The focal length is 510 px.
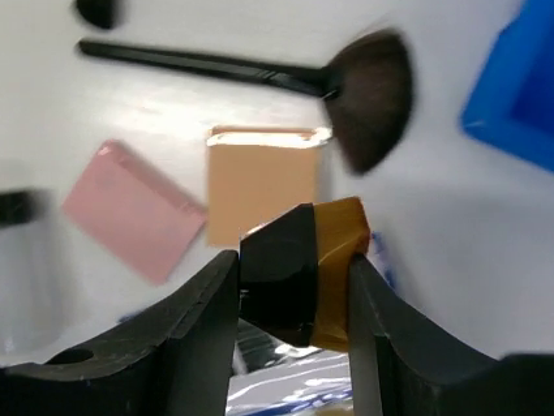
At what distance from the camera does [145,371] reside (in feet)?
0.227

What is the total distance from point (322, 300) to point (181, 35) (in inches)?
7.85

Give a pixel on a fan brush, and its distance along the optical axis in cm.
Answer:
(277, 72), 27.3 cm

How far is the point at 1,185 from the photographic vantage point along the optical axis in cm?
31.6

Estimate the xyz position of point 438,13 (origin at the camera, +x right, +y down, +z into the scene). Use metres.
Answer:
(0.084, -0.101, 0.259)

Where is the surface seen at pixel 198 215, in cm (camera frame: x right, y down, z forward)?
(-4.3, 0.4, 28.9)

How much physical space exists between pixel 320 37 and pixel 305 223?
0.515 ft

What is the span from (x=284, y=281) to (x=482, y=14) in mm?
197

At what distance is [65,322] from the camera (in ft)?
1.050

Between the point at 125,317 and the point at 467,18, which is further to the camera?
the point at 125,317

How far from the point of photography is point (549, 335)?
0.884 ft

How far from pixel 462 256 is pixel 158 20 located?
212 millimetres

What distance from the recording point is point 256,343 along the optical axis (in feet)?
0.937

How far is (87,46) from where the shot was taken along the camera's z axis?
0.291 metres

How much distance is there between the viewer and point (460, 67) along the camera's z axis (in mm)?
260

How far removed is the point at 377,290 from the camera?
0.110 metres

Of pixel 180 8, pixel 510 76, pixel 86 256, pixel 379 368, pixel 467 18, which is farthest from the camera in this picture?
pixel 86 256

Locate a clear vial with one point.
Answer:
(16, 261)

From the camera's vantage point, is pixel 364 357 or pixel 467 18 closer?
pixel 364 357
